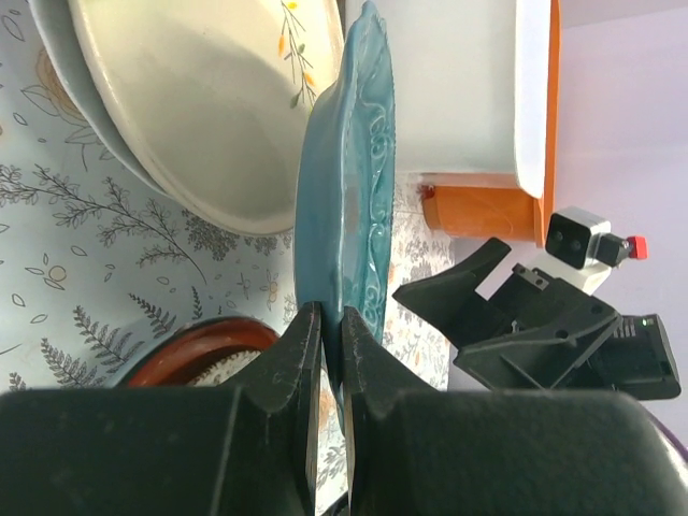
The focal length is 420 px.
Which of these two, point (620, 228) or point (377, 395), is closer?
point (377, 395)

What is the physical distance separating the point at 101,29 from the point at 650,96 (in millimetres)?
859

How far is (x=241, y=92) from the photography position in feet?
0.761

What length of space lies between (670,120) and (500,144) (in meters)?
0.604

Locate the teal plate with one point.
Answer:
[349, 194]

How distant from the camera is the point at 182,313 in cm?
25.7

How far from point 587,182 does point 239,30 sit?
73.2 cm

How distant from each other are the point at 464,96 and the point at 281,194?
0.164 m

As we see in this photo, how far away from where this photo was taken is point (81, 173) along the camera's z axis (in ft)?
0.657

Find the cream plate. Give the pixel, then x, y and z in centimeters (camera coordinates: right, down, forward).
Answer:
(203, 109), at (-6.6, -7.6, 20.9)

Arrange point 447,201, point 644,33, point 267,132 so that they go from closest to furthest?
point 267,132 → point 447,201 → point 644,33

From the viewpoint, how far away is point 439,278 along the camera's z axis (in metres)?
0.356

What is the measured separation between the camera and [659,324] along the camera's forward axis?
34.3 centimetres

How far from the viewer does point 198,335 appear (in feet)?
0.788

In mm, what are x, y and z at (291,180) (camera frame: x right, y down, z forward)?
(-29, -53, 276)

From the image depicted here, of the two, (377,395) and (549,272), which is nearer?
(377,395)

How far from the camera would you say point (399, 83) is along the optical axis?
34.6 cm

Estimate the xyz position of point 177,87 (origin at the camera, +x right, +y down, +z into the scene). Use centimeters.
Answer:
(-7.3, -8.0, 19.3)

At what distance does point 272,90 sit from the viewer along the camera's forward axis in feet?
0.833
